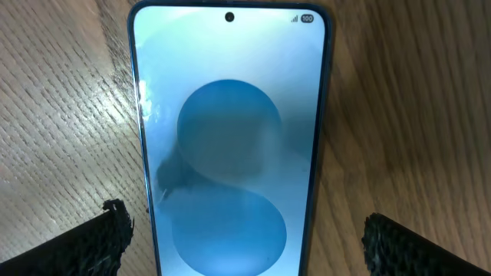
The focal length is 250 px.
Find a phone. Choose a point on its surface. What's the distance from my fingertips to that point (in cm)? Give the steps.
Where the fingertips would meet: pixel (244, 226), depth ≈ 9.5 cm
Phone: pixel (231, 57), depth ≈ 9.5 cm
Forward = object depth − fingertip depth = 9.5 − 9.5 = 0.0 cm
Right of the fingertips ≈ -0.5 cm
Down from the fingertips ≈ -6.4 cm
Straight-line distance = √(forward² + right² + down²) = √(0.0² + (-0.5)² + (-6.4)²) = 6.4 cm
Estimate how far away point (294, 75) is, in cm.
9.6
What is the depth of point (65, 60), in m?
0.100
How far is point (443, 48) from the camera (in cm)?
10.4
